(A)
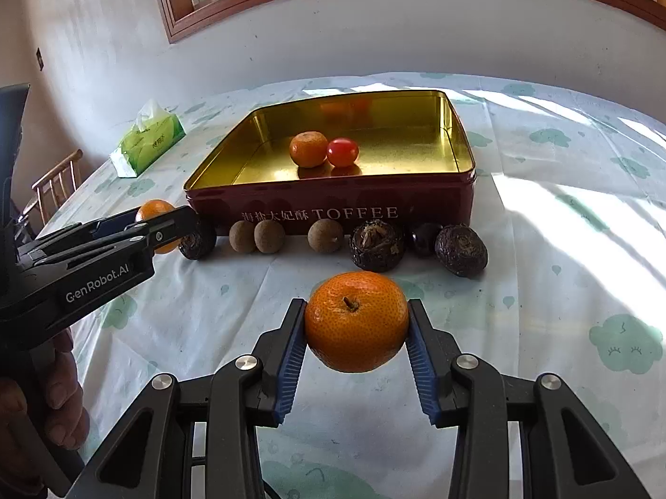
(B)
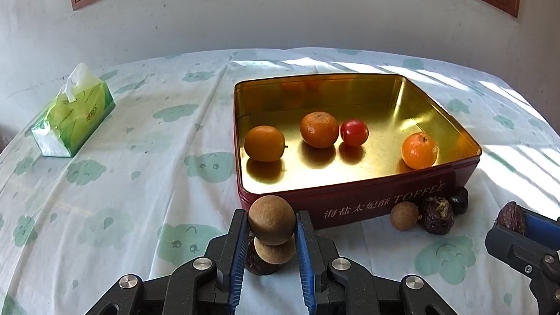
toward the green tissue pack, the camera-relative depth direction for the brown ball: farther
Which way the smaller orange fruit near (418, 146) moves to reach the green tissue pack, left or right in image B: left.
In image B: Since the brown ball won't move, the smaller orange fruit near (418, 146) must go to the left in the image to meet it.
